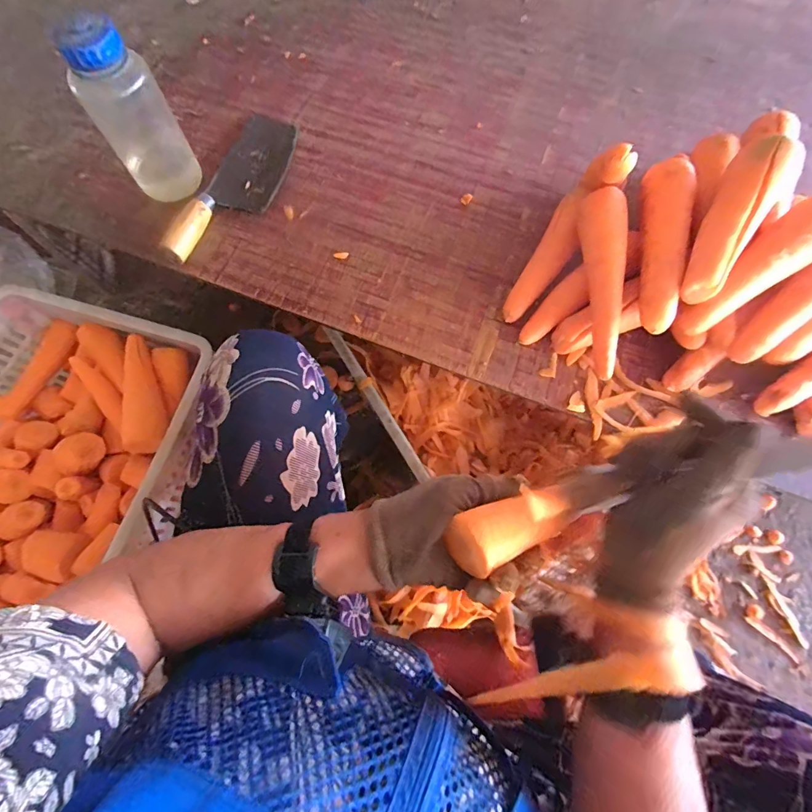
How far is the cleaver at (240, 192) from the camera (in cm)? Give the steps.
Edges: (286, 122), (182, 263)
Real span ≈ 23.2 cm
Span in the image = sqrt((286 - 182)^2 + (263 - 122)^2) = 175 px
Focal length ≈ 410 px
Distance from the camera = focal length * real span / span in the image = 410 * 23.2 / 175 = 54.4 cm
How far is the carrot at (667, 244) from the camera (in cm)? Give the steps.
Edges: (667, 158), (663, 333)
Real span ≈ 18.2 cm
Span in the image = sqrt((667 - 663)^2 + (333 - 158)^2) = 175 px
Distance from the camera = focal length * real span / span in the image = 410 * 18.2 / 175 = 42.6 cm
